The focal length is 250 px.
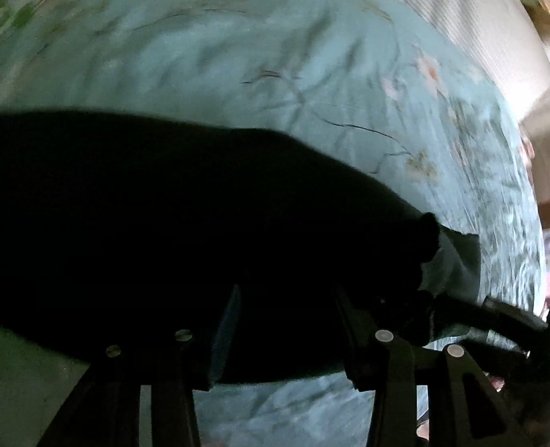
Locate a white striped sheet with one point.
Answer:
(450,6)

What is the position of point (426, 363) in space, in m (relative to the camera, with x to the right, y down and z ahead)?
(0.051, 0.048, 0.064)

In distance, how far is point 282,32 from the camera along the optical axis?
0.216 metres

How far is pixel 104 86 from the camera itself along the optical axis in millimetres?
157

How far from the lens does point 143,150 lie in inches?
6.39

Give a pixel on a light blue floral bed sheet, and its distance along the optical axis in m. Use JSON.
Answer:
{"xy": [249, 58], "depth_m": 0.202}

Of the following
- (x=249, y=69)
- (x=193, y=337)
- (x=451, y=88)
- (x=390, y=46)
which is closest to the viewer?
(x=193, y=337)

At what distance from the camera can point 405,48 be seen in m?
0.286

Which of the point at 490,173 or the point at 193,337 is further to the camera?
the point at 490,173

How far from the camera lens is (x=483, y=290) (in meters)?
0.268

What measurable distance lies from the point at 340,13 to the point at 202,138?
259 mm

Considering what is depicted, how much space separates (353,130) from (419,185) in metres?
0.101

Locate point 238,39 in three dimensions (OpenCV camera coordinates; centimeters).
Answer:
(-3.9, -18.6, 20.1)

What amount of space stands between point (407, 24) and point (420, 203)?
372 mm

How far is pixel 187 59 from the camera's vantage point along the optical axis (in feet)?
0.602

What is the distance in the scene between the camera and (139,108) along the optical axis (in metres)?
0.168

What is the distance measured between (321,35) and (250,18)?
0.085 metres

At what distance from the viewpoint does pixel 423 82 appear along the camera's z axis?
0.936 ft

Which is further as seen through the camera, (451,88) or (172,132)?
(451,88)
